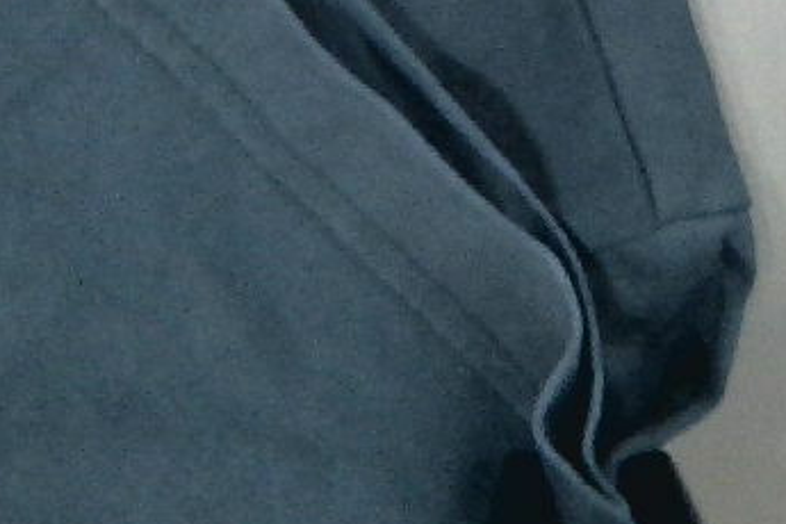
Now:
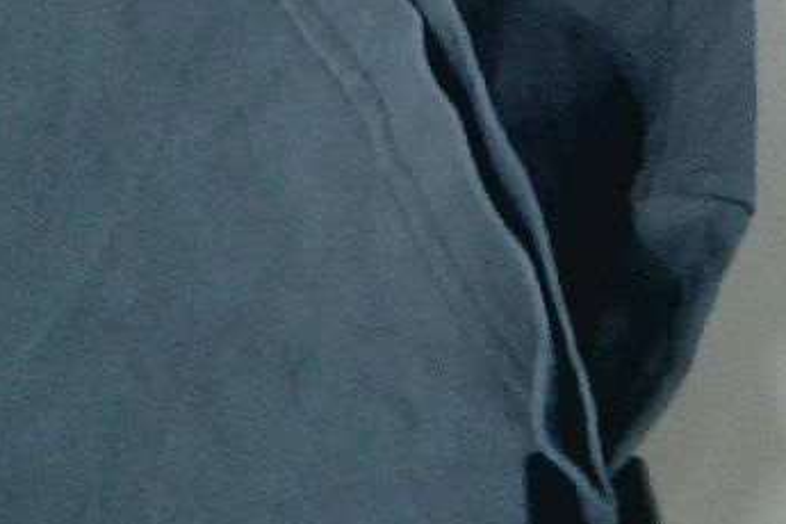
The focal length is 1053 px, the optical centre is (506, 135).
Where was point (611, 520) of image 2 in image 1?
on the gripper
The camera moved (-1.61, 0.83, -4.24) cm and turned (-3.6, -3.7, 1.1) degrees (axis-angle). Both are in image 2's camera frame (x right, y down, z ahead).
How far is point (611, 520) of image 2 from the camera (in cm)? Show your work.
Match in image 1: it moves with the camera, so can't triangulate
Depth by eye ≈ 13.2 cm
